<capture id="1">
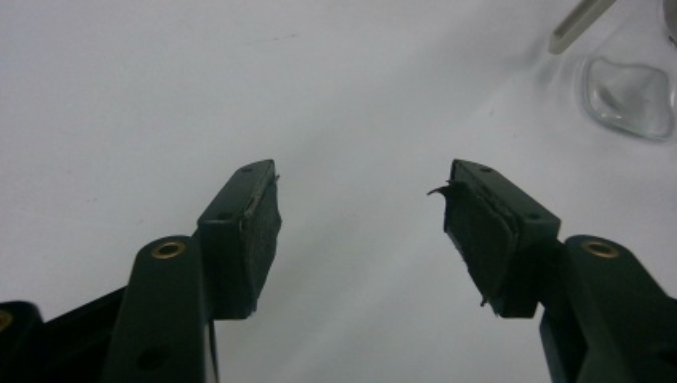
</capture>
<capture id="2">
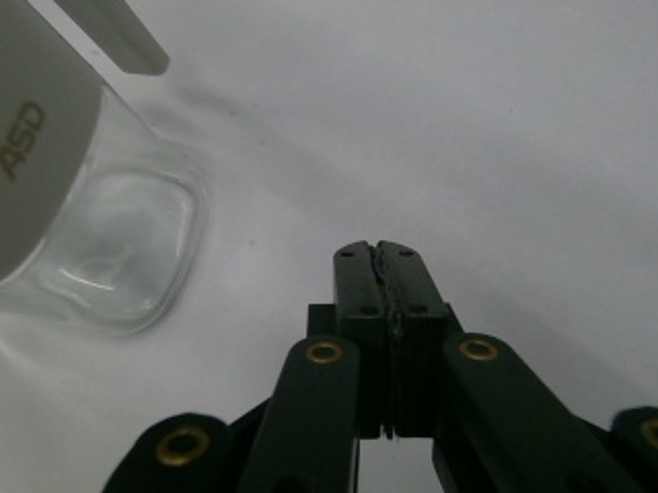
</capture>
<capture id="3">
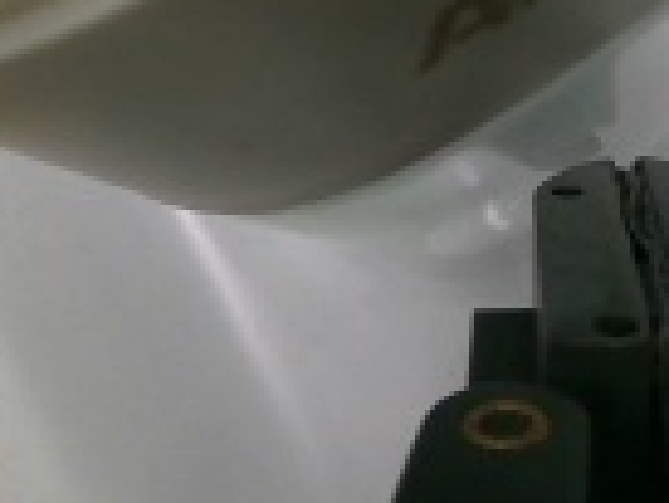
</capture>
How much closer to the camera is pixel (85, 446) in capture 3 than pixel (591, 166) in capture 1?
7.2 centimeters
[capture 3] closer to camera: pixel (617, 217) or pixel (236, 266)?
Pixel (617, 217)
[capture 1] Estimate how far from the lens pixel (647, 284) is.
6.2 centimeters
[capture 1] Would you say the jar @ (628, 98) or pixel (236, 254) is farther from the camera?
The jar @ (628, 98)
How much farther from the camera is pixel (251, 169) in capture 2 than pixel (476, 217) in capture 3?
5.2 centimeters
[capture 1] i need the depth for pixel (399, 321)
19.0 centimeters
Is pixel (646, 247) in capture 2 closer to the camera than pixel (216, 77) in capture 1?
Yes
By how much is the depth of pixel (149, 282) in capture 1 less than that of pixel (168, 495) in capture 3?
9.6 centimeters
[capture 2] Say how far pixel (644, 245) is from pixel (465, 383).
13.4 centimeters
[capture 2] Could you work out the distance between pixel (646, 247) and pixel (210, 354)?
16.3 centimeters
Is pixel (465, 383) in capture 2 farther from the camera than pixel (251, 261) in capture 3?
No
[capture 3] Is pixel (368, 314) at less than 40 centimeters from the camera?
Yes
